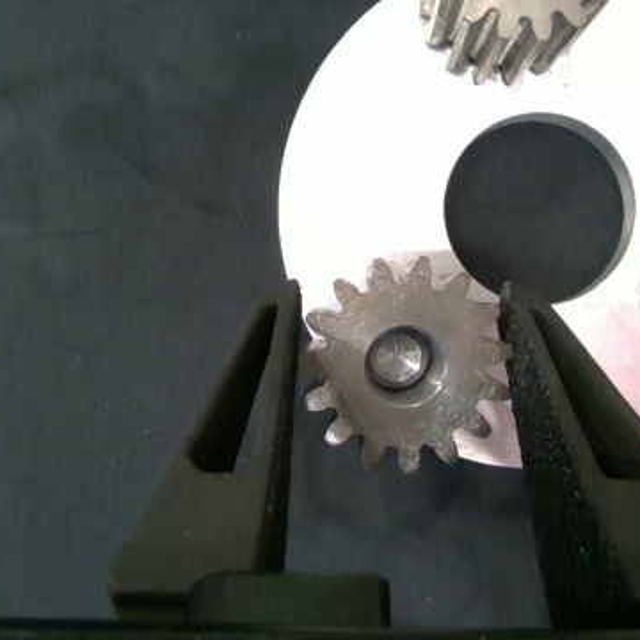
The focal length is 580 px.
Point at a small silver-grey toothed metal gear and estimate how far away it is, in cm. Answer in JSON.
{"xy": [408, 354], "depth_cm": 12.1}
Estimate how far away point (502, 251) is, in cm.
15.5
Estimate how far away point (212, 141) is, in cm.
15.6
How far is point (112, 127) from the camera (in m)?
0.156
